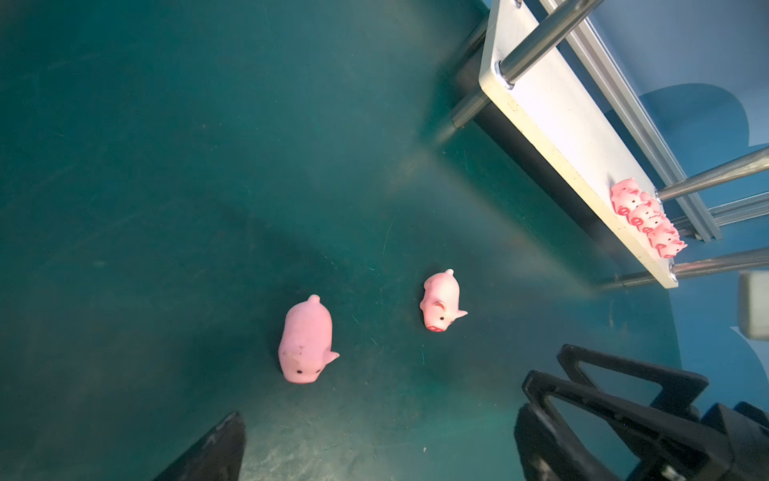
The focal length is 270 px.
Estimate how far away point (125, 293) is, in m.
0.138
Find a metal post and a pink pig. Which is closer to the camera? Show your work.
Metal post: at (540, 41), depth ≈ 23.8 cm
Pink pig: at (305, 354), depth ≈ 15.3 cm
Compare the depths: 15.3 < 23.8
Answer: pink pig
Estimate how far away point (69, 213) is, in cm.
13.3
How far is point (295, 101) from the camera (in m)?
0.214
